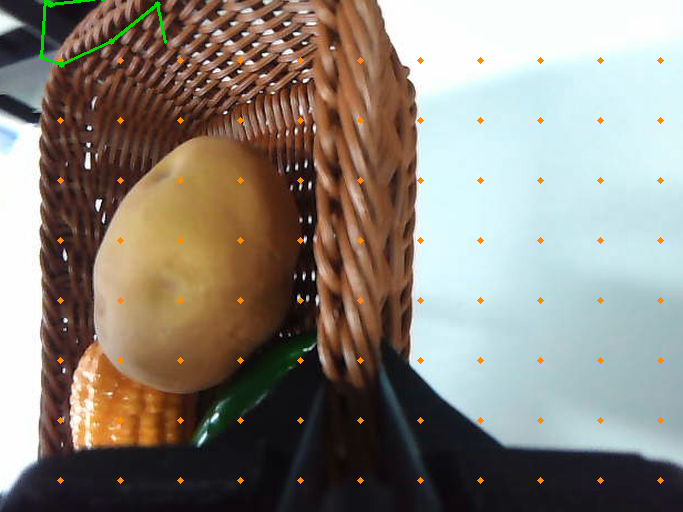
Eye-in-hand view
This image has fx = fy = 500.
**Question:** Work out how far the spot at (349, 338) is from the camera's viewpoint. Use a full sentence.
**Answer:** From the viewpoint of this photo, the spot at (349, 338) is 4.2 in away.

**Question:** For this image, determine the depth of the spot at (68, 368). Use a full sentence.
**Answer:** The range from the camera to the spot at (68, 368) is 8.8 in.

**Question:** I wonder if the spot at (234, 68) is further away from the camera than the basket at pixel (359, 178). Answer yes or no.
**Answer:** yes

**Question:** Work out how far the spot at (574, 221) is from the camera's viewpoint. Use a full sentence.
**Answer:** The distance between the camera and the spot at (574, 221) comes out to 10.8 in.

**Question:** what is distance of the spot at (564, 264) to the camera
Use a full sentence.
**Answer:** The spot at (564, 264) is at a depth of 10.6 in.

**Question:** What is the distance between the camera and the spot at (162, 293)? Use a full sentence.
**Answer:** Looking through the camera, the spot at (162, 293) is about 6.1 in away.

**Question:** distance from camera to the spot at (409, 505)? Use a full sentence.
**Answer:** The estimated depth of the spot at (409, 505) from the camera is 3.3 in.

